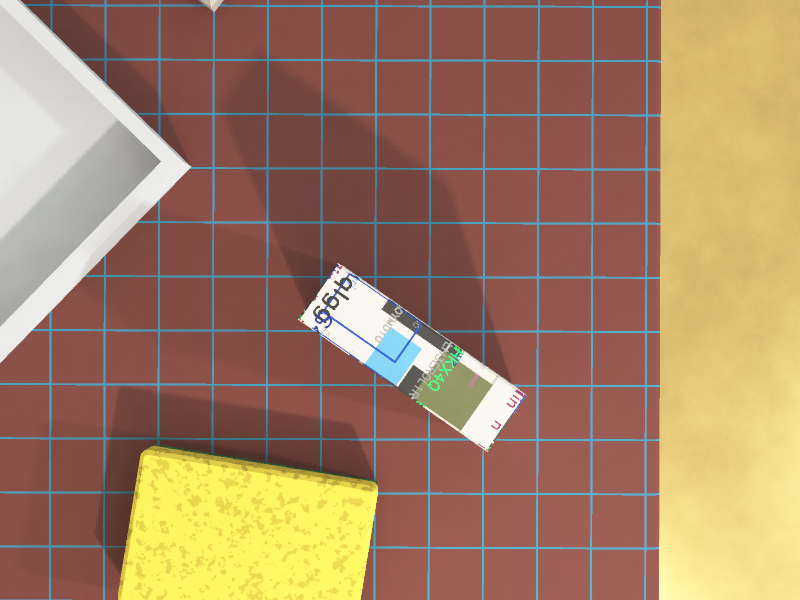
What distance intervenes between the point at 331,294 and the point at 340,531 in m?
0.113

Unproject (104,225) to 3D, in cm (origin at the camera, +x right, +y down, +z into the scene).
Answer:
(-12.6, -3.2, 61.8)

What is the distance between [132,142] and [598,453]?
24.9cm

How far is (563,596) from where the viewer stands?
645 millimetres

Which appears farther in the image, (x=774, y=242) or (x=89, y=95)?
(x=774, y=242)

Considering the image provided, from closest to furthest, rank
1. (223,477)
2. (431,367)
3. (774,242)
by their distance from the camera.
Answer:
(431,367)
(223,477)
(774,242)

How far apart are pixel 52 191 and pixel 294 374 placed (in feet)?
0.442

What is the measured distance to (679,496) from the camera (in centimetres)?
129.4

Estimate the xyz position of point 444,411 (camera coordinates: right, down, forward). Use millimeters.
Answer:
(18, 44, 570)

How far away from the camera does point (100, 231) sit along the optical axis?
2.028 feet

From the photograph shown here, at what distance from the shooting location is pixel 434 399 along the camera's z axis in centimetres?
57.0

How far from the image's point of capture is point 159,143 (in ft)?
2.028

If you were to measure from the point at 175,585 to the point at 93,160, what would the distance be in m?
0.190

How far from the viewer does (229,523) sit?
619 millimetres

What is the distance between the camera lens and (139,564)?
61.9 cm

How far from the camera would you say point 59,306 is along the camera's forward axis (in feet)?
2.115

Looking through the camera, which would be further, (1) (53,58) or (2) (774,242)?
(2) (774,242)
